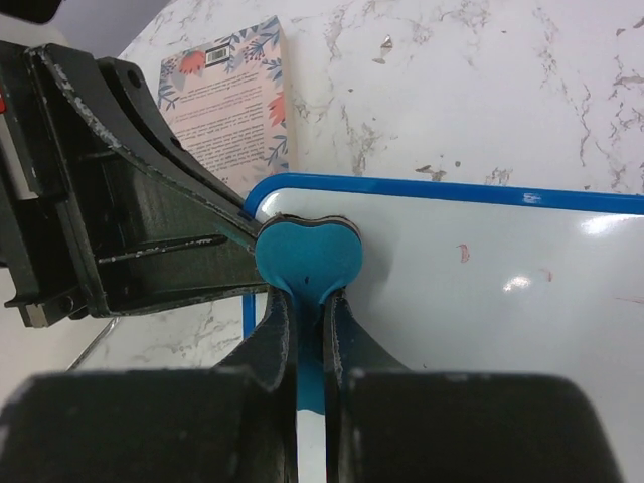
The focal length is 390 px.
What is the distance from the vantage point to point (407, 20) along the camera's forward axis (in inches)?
14.10

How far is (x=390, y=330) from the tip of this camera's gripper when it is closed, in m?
0.032

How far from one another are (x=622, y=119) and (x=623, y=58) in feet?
0.178

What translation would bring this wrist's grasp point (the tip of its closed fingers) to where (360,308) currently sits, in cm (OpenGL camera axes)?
(1.8, -0.5, -0.5)

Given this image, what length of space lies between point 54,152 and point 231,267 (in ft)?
0.246

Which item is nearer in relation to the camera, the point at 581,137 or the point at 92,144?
the point at 92,144

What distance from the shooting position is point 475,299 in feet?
0.448

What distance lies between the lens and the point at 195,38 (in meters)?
0.429

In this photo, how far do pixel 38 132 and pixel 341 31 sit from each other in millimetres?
315

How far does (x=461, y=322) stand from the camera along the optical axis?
142 mm

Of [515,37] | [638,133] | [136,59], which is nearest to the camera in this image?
[638,133]

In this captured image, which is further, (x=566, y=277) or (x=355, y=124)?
(x=355, y=124)

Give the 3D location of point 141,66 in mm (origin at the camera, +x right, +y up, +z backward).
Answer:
(-199, 196, -435)

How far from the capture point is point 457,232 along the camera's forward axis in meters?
0.134

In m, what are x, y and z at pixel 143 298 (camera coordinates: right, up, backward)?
(-0.072, -0.023, -0.161)

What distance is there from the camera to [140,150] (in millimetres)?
145

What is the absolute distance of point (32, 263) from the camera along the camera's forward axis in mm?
139

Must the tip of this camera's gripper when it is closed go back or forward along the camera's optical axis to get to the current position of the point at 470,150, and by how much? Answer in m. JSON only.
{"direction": "forward", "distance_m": 0.146}

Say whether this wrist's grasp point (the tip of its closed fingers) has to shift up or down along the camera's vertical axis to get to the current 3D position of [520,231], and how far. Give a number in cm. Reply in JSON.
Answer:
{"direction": "up", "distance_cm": 2.4}

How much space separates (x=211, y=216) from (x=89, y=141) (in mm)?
54

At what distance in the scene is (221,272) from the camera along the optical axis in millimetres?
159

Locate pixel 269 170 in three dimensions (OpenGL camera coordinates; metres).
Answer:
(-0.039, 0.056, -0.304)

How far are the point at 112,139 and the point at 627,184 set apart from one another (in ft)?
0.986

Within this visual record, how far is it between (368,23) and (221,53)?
0.466 feet

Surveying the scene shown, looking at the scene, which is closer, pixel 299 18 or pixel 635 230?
pixel 635 230

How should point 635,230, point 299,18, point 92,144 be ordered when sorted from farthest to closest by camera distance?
point 299,18
point 92,144
point 635,230

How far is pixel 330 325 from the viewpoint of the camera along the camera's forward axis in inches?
4.07
